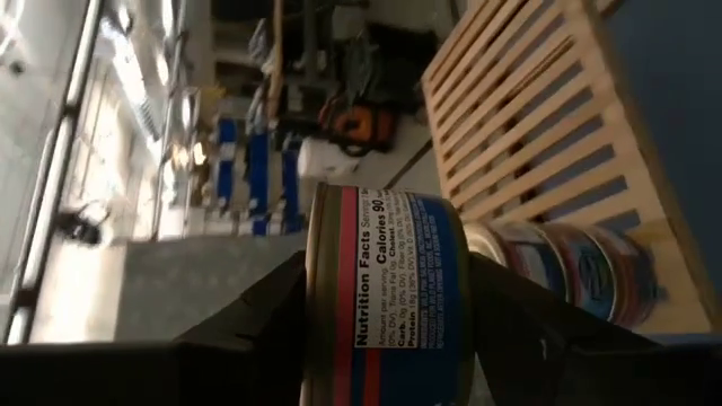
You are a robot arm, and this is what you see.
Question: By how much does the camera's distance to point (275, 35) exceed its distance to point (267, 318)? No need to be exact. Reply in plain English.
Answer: Point (275, 35) sits 3.2 m further back.

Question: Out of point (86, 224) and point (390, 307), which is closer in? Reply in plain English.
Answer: I'd say point (390, 307).

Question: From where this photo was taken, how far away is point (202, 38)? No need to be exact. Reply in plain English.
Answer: 4.3 m from the camera.

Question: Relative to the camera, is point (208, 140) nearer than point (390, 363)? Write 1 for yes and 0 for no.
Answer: 0

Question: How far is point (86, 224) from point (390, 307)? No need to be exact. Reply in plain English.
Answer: Straight line: 4.5 m.

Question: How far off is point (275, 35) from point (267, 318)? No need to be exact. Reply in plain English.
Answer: That's roughly 3.6 m.

